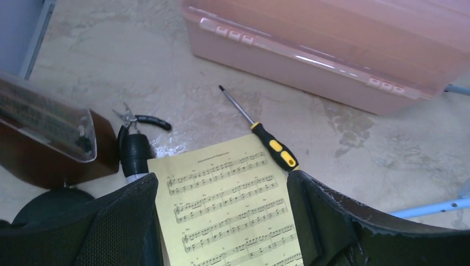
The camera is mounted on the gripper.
Using a camera-centered coordinate system with x right, y down, z forward, where is the yellow page, in metres?
=> (-0.020, 0.126, 0.365)
What are the camera-frame x, y, z coordinates of the brown metronome, in metres? The axes are x right, y down, z forward.
=> (-0.189, 0.009, 0.249)
